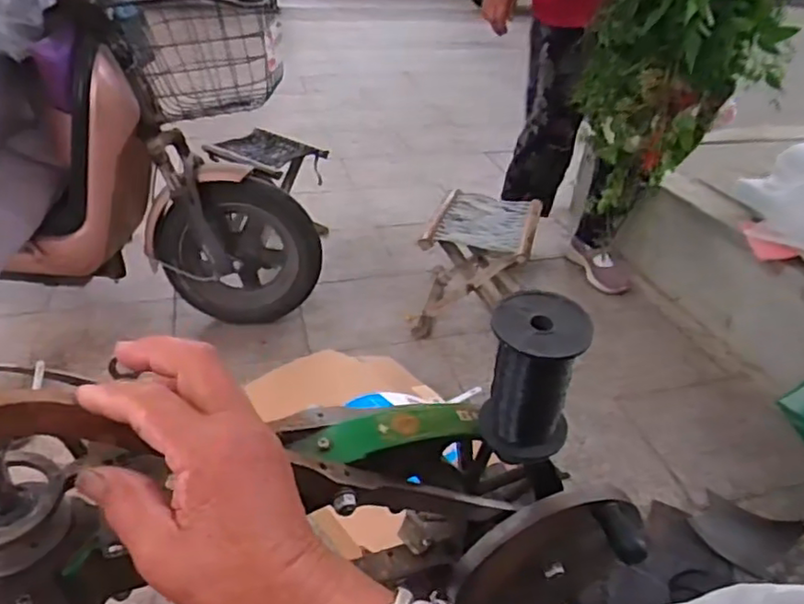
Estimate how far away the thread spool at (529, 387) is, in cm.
40.1
